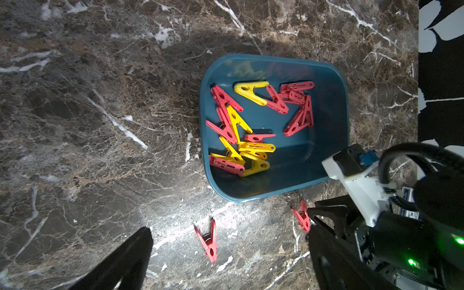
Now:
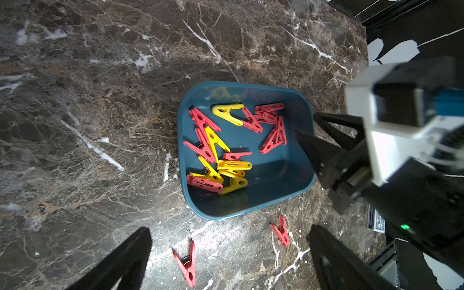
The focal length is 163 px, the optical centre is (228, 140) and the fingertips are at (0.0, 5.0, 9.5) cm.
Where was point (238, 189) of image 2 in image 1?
[260, 172]
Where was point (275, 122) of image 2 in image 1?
[302, 102]
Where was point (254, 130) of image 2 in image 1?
[278, 111]
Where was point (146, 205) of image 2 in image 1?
[169, 183]
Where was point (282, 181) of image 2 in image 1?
[306, 166]
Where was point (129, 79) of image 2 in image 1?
[149, 55]
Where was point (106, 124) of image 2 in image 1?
[129, 102]
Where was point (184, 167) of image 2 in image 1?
[206, 147]
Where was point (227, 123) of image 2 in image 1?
[250, 102]
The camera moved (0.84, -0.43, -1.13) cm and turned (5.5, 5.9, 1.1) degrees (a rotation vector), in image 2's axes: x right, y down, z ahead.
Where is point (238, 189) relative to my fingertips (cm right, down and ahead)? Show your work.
Same point in image 1: (260, 172)
Lens distortion: small
Corrected for the turn = (260, 172) rotated by (-5.5, -5.9, -1.1) degrees = (244, 188)
Disparity in x = 244 - 238 = 6 px, too small to triangulate
Estimated depth: about 27.5 cm
Right of the camera: about 1.8 cm
Down from the camera: about 7.7 cm
Offset = (right, down, depth) - fingertips = (1.8, 7.7, 27.5) - (0.0, 5.0, 9.5) = (1.8, 2.7, 18.0) cm
Between the fingers? no
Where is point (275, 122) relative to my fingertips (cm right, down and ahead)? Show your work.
Same point in image 1: (302, 102)
Lens distortion: small
Corrected for the turn = (302, 102) rotated by (-5.5, -5.9, -1.1) degrees = (281, 118)
Disparity in x = 281 - 275 = 6 px, too small to triangulate
Estimated depth: about 32.8 cm
Right of the camera: about 9.5 cm
Down from the camera: about -3.4 cm
Offset = (right, down, depth) - fingertips = (9.5, -3.4, 32.8) - (0.0, 5.0, 9.5) = (9.5, -8.4, 23.3) cm
Between the fingers? no
